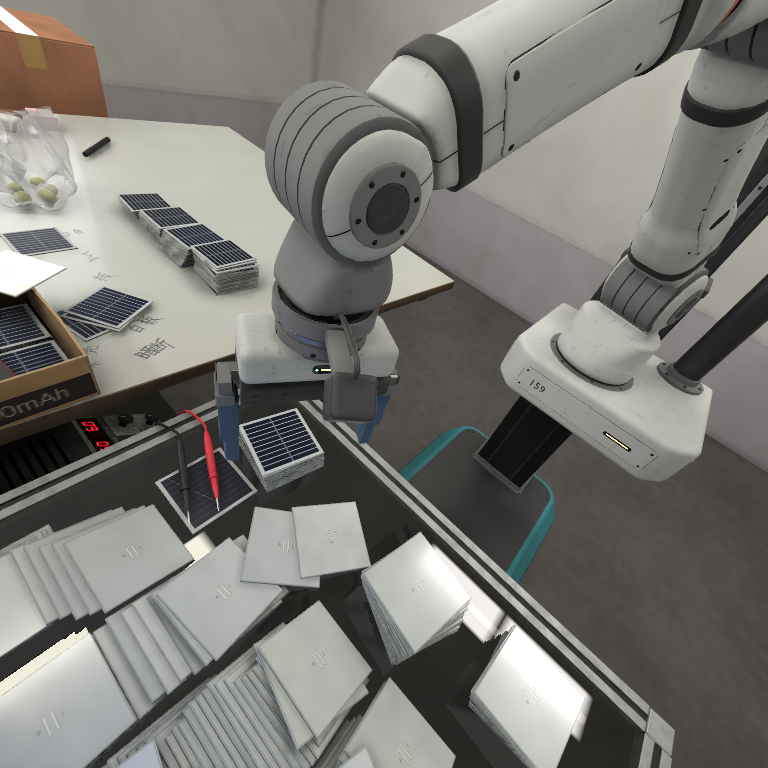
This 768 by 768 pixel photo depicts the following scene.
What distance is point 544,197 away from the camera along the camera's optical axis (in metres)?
2.240

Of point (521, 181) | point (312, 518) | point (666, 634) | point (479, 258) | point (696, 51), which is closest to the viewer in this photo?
point (312, 518)

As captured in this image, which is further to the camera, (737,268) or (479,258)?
(479,258)

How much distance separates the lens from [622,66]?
0.214 meters

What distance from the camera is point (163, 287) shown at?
63.6 cm

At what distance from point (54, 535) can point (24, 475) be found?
165mm

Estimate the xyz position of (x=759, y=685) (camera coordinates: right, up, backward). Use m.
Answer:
(1.205, -0.968, -1.220)

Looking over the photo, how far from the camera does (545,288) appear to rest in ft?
7.984

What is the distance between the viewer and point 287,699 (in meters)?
0.300

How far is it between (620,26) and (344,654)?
0.489 metres

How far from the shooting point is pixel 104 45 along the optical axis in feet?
6.609

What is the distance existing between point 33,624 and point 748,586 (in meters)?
2.162

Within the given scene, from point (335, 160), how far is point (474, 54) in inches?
3.33

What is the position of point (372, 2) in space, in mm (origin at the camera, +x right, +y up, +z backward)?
(-74, 2447, -2438)

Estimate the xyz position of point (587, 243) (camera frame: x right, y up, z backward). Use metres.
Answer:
(1.173, 0.810, -2.191)

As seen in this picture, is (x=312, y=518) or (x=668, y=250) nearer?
(x=312, y=518)

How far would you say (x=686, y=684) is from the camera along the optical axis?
1.164 metres

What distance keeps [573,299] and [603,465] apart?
108.5cm

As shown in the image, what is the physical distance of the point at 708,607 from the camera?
1375mm

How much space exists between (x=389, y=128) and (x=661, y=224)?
1.550 ft

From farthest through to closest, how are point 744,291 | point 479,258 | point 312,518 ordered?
point 479,258 → point 744,291 → point 312,518

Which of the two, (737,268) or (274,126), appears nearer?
(274,126)

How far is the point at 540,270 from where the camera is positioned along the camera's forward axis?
2.410 metres
